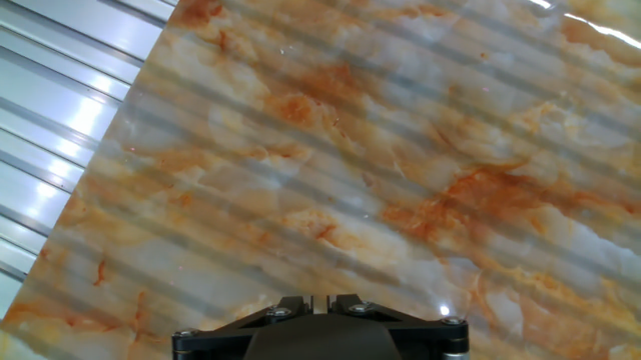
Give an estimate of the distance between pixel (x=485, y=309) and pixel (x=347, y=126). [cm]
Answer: 18.8 centimetres
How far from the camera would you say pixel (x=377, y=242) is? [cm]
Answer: 37.2 centimetres
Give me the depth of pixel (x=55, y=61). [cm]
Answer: 39.0 centimetres
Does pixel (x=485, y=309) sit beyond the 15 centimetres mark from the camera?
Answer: yes
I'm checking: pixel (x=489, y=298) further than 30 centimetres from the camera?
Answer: yes
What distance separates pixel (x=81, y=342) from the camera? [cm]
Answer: 36.0 centimetres
